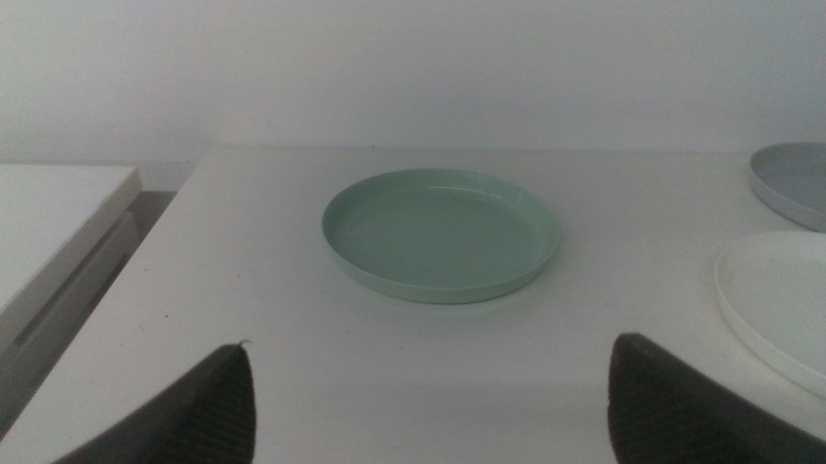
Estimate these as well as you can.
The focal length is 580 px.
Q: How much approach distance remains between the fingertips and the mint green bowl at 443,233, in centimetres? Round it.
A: 35 centimetres.
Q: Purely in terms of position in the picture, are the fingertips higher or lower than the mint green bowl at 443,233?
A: Lower.
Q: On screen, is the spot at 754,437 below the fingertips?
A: Yes.
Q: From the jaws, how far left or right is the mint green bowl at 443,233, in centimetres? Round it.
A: 2 centimetres right.
